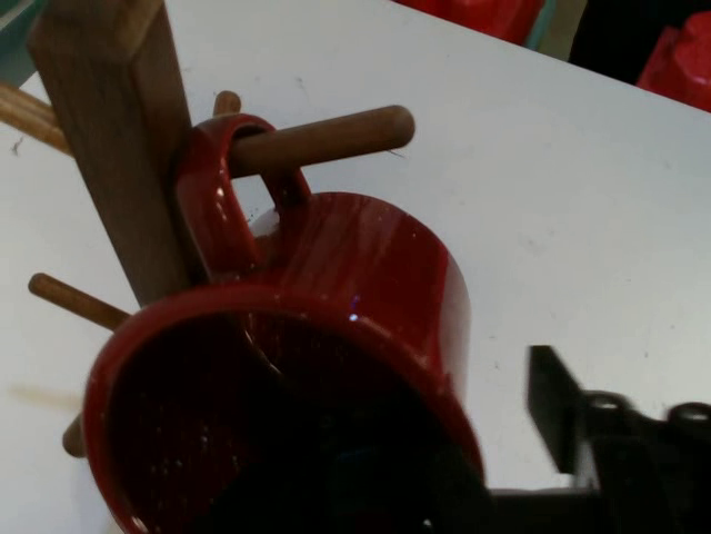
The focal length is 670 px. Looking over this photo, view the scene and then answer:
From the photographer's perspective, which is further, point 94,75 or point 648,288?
point 648,288

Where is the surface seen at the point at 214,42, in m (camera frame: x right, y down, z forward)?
(-0.124, -0.196, 0.594)

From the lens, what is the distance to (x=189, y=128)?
0.568ft

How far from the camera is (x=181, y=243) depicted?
0.187 m

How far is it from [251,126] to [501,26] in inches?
25.14

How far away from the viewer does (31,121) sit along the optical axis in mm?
168

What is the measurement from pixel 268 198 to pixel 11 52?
1.231ft

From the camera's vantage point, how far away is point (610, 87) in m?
0.591

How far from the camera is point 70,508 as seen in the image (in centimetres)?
38.8

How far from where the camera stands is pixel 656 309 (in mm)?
476

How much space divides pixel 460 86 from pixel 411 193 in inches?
4.94

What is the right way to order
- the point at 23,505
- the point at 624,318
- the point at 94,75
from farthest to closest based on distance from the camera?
1. the point at 624,318
2. the point at 23,505
3. the point at 94,75

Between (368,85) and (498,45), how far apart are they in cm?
13.0

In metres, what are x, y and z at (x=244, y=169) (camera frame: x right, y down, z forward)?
(-0.027, -0.024, 0.165)

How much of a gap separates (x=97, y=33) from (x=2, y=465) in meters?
0.348

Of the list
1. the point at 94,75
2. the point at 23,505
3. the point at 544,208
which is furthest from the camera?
the point at 544,208

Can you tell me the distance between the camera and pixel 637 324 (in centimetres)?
46.9

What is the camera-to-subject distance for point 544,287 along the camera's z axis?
48.1cm

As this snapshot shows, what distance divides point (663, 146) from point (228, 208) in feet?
1.639

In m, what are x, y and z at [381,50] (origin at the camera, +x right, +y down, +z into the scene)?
(0.022, -0.192, 0.600)

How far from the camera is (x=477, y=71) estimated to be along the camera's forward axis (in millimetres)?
593

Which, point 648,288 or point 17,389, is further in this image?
point 648,288
